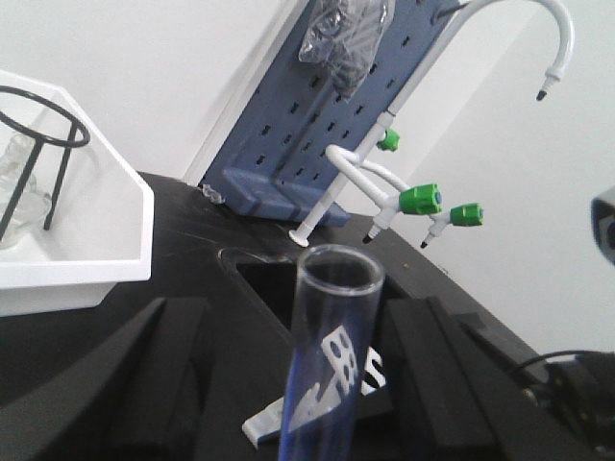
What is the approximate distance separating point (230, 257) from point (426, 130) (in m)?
0.892

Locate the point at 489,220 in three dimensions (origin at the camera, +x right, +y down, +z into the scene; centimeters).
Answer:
(54.3, 2.9, 133.5)

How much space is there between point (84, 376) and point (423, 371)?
0.192 feet

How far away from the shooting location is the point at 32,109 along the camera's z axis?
47.8cm

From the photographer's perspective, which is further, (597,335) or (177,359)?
(597,335)

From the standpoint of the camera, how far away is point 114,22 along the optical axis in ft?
1.840

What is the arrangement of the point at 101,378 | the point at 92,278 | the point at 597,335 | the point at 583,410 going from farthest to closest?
1. the point at 597,335
2. the point at 92,278
3. the point at 583,410
4. the point at 101,378

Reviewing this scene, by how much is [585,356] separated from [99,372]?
22.2 cm

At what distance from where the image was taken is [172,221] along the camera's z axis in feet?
2.165

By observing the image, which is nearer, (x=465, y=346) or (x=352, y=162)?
(x=465, y=346)

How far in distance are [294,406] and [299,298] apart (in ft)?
0.114

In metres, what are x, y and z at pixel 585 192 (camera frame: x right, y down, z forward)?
(0.732, -0.045, 1.203)

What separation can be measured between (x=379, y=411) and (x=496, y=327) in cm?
111.4

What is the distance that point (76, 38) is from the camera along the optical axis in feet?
1.780

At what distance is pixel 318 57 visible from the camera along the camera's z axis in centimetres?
68.8

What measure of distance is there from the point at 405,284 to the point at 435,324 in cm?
100.5

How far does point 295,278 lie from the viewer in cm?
76.6

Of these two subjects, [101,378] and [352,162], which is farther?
[352,162]

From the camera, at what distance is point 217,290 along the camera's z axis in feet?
1.896

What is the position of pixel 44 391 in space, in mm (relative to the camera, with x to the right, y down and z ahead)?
(-40, 29, 75)

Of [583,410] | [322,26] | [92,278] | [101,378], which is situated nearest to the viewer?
[101,378]

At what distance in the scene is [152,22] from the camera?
593 millimetres

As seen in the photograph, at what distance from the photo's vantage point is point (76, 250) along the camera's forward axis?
0.440 m
